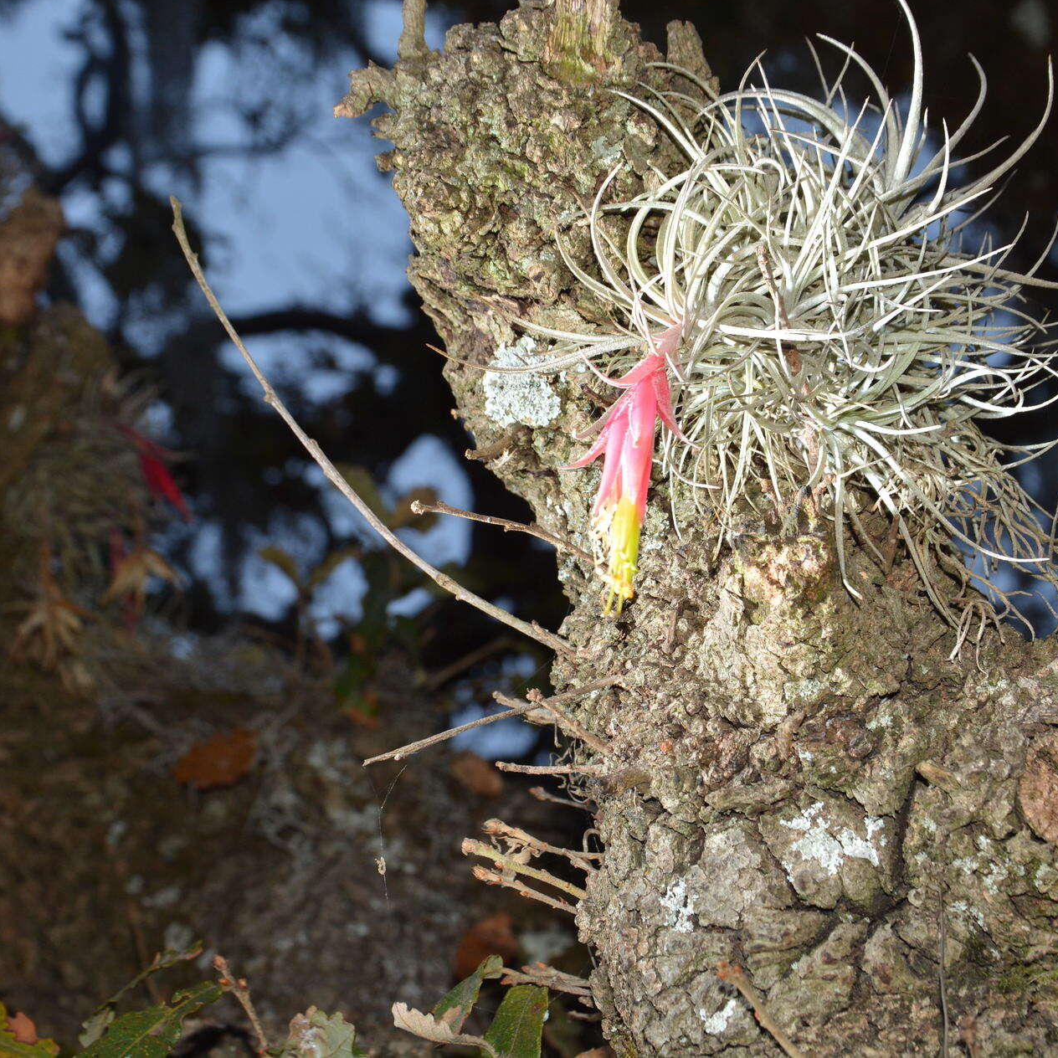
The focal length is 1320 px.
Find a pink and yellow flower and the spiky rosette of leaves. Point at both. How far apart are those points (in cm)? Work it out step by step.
Pink and yellow flower: pixel (628, 465), depth ≈ 29.0 cm
Spiky rosette of leaves: pixel (831, 318), depth ≈ 31.0 cm
Difference across the image ≈ 6.0 cm
Depth difference = 31.0 - 29.0 = 2.0 cm
Distance = √(difference across the image² + depth difference²) = √(6.0² + 2.0²) = 6.3 cm
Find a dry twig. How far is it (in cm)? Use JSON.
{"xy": [340, 478], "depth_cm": 31.7}
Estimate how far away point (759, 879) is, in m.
0.303
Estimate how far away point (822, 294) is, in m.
0.303
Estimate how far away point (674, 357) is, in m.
0.297
